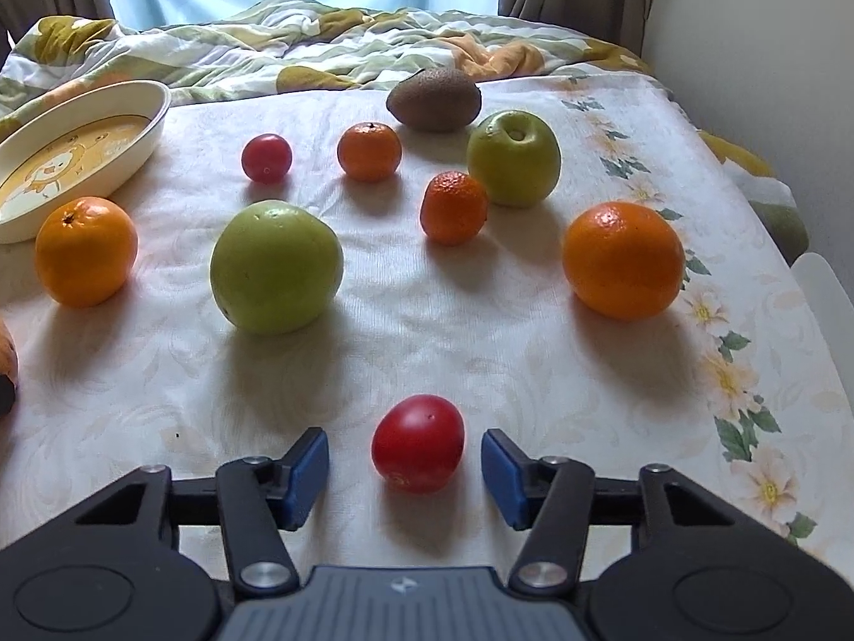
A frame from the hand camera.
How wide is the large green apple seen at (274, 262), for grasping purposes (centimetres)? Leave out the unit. 5.1
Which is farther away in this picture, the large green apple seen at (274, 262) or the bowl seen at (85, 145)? bowl
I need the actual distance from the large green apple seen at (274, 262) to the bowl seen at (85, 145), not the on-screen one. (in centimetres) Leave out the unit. 28.7
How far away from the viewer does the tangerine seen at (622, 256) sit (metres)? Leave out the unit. 0.178
